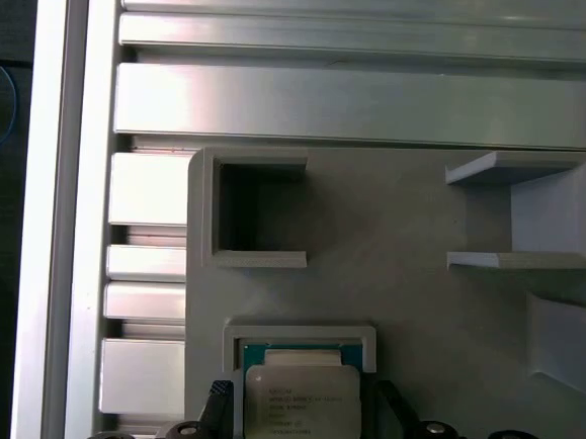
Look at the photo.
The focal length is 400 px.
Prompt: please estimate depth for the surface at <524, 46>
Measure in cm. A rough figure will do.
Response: 18 centimeters

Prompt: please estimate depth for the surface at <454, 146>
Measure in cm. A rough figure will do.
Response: 17 centimeters

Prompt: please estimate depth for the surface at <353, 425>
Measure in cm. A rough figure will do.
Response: 15 centimeters

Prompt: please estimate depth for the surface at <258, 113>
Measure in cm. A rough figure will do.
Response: 17 centimeters

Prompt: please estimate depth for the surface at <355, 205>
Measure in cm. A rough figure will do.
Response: 17 centimeters

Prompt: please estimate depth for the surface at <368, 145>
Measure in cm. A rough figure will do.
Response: 18 centimeters

